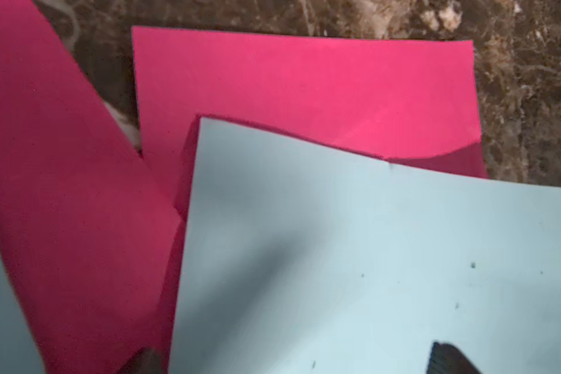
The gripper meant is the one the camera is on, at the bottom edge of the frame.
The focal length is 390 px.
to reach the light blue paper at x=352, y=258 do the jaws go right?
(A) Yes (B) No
A
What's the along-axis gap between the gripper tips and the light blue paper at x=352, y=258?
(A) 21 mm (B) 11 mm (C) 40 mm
C
